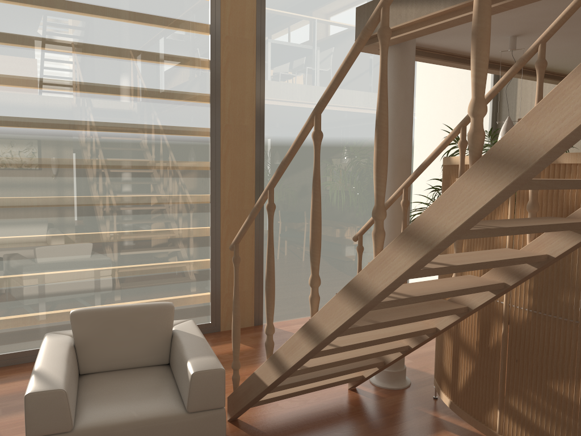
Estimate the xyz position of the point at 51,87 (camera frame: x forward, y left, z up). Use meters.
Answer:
(3.91, 1.85, 1.02)

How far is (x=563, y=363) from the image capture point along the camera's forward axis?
2394mm

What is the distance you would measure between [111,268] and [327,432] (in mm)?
2314

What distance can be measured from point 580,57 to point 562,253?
2586mm

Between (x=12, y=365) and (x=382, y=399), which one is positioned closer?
(x=382, y=399)

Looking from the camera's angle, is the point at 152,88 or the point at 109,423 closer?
the point at 109,423

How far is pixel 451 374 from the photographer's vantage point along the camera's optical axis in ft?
10.2

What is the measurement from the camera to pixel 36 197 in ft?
12.9

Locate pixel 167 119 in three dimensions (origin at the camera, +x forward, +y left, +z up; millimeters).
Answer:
(4391, 1077, 859)

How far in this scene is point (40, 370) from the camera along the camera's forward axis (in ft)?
7.85

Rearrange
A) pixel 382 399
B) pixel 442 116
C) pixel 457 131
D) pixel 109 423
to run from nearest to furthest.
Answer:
pixel 109 423, pixel 457 131, pixel 382 399, pixel 442 116

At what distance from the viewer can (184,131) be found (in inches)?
176

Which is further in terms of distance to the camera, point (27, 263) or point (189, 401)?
point (27, 263)

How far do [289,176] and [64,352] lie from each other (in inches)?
116

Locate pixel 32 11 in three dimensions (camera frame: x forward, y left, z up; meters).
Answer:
(3.80, 1.95, 1.56)

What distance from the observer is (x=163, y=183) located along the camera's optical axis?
14.5ft

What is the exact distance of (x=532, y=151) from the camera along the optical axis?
1296 millimetres

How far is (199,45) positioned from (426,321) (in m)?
3.10

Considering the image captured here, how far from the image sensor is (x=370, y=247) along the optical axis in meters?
5.71

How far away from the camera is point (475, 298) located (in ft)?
8.53

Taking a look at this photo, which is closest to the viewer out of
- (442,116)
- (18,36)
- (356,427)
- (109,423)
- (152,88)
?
(109,423)

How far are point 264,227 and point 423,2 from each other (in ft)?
8.65

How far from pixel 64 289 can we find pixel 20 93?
157cm
